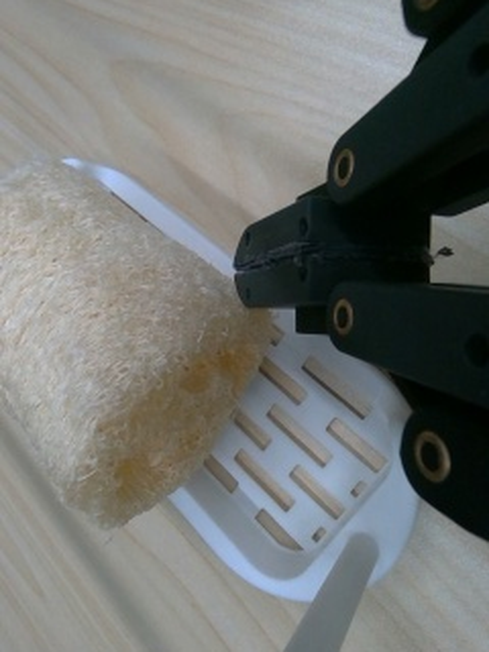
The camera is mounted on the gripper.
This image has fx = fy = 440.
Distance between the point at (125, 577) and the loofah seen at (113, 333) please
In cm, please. Just about 10.9 centimetres.
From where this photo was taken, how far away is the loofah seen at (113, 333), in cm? Roughly 9.7 centimetres from the viewpoint.
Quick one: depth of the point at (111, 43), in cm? The camera is 16.6 centimetres from the point at (111, 43).
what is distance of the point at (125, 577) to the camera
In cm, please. Maybe 15.9 centimetres.
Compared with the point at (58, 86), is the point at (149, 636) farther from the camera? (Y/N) N
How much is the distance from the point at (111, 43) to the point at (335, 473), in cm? Around 17.4 centimetres.
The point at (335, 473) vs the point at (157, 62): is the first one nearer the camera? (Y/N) Y
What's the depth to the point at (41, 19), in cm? 18.4 centimetres or so.
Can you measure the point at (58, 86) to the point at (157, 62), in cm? Around 5.2 centimetres, point to point.
